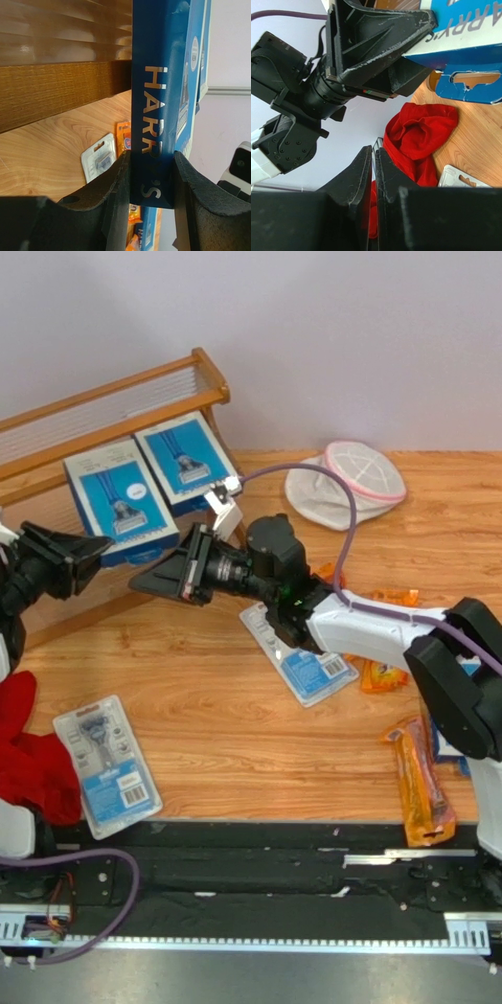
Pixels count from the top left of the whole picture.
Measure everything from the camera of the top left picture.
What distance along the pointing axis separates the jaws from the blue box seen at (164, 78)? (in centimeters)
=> about 0.7 cm
